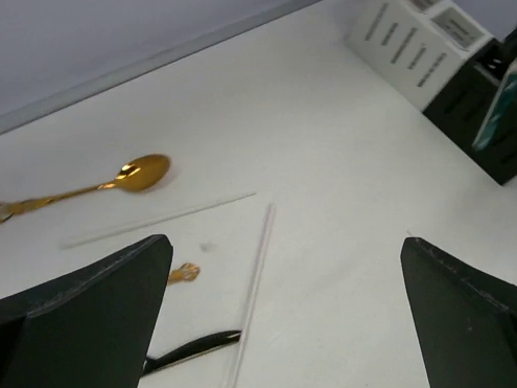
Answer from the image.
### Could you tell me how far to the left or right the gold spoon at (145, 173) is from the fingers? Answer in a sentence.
Laterally, the gold spoon at (145, 173) lies away from the gripper tips by 18.3 centimeters to the left.

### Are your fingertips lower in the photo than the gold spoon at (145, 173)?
Yes.

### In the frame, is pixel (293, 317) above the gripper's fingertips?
No.

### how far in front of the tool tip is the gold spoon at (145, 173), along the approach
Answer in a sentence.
In the pointing direction, the distance still to close between the jaws and the gold spoon at (145, 173) is 24.9 centimeters.

